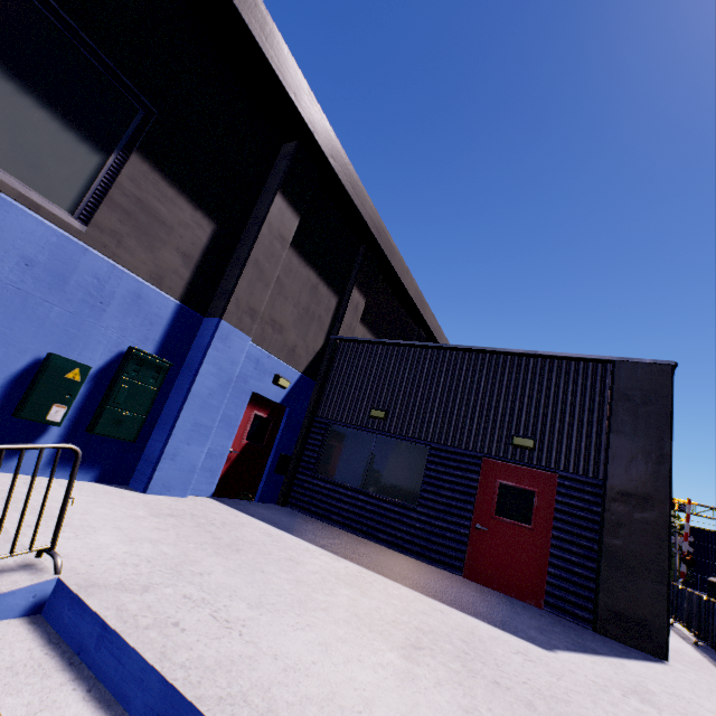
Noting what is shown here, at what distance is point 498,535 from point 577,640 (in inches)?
85.5

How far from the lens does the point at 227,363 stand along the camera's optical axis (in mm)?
7652

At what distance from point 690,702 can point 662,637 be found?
1742 mm

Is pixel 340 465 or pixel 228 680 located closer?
pixel 228 680

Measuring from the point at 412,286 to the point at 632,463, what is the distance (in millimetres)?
9628

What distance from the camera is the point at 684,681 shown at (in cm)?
490

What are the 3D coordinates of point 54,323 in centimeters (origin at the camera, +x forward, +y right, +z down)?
(545, -462, -52)

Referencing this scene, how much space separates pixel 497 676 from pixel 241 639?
2.45m

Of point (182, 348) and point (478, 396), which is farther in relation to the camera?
point (478, 396)

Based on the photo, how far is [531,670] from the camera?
3732 millimetres

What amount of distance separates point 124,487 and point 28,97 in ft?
20.3

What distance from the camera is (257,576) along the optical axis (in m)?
4.05

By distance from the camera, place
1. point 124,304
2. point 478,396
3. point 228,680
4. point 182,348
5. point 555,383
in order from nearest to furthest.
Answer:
point 228,680, point 124,304, point 182,348, point 555,383, point 478,396

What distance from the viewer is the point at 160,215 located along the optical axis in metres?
6.65

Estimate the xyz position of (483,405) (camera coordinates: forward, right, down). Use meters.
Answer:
(8.49, 2.99, 1.13)

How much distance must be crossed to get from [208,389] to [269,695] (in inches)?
232

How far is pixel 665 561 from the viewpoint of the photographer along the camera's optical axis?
19.6 ft

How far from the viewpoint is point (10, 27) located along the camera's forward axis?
4.84 meters

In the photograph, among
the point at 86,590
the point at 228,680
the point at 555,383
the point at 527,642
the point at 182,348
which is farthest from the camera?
the point at 555,383

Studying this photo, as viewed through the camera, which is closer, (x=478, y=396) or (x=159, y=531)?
(x=159, y=531)

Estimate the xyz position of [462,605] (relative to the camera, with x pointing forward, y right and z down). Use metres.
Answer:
(5.36, 1.56, 3.71)

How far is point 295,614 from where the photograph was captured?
338 centimetres

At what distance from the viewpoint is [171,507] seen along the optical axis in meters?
6.01
